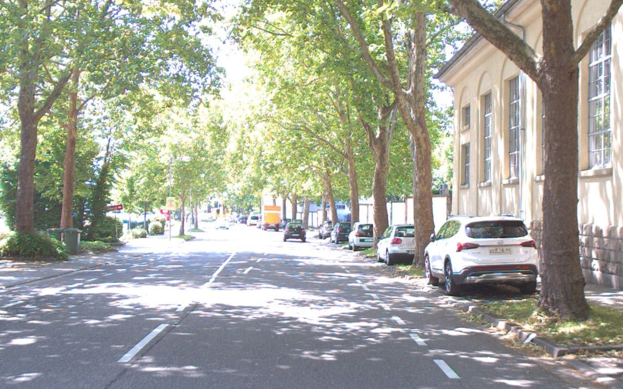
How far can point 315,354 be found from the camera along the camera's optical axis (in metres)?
8.63

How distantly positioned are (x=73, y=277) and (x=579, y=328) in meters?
14.6

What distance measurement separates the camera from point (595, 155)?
18060 millimetres

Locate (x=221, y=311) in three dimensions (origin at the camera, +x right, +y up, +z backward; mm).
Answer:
(-1484, -1855, -12375)

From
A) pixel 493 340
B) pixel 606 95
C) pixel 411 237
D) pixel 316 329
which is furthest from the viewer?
pixel 411 237

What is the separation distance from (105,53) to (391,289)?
522 inches

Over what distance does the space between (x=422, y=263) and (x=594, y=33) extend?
13519 mm

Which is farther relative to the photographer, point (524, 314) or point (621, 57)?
point (621, 57)

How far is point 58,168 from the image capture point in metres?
37.2

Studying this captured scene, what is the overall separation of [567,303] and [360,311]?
3.46m

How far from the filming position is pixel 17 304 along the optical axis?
13.8m

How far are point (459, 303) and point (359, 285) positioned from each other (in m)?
4.22

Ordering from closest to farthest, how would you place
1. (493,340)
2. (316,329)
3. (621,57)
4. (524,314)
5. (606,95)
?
1. (493,340)
2. (316,329)
3. (524,314)
4. (621,57)
5. (606,95)

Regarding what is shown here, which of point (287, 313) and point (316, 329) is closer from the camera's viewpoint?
point (316, 329)

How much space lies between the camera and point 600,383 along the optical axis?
7.32 meters

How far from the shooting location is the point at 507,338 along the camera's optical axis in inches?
401

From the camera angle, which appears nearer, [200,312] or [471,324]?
[471,324]

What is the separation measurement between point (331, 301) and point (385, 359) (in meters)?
6.00

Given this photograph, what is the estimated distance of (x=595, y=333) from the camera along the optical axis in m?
9.60

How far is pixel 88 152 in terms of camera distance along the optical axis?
37.2 metres

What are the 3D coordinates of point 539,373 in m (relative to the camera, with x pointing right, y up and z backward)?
(2.38, -1.78, -7.73)

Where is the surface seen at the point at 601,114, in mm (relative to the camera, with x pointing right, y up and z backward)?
(7014, 1853, -18024)

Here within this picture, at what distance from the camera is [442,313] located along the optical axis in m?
12.9
